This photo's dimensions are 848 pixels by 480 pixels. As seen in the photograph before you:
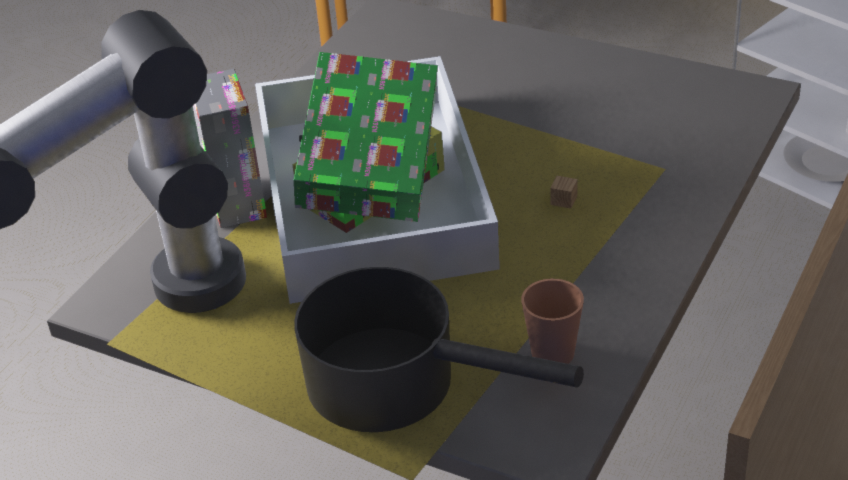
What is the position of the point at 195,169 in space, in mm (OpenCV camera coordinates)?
(-258, -80, 1634)

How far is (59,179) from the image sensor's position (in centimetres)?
335.5

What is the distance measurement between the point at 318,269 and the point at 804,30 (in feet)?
5.63

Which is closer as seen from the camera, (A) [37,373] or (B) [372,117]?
(B) [372,117]

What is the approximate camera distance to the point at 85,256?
3130mm

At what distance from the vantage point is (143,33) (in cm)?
155.6

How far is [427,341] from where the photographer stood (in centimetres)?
168.0

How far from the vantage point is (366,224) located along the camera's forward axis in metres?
1.86

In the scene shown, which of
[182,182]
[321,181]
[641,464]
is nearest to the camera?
[182,182]

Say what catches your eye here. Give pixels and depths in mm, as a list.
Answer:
- block [564, 192]: 1847 mm

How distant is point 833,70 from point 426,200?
1.39 meters

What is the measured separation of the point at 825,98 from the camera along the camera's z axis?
10.291 ft

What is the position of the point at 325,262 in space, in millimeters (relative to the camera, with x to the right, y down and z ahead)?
(-117, 27, 1722)

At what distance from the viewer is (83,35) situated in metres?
3.85

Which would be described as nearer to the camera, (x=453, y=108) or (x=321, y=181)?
(x=321, y=181)

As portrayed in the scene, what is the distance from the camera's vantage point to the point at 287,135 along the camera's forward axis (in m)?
2.02

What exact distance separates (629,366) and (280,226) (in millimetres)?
451

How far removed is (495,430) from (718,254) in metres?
1.54
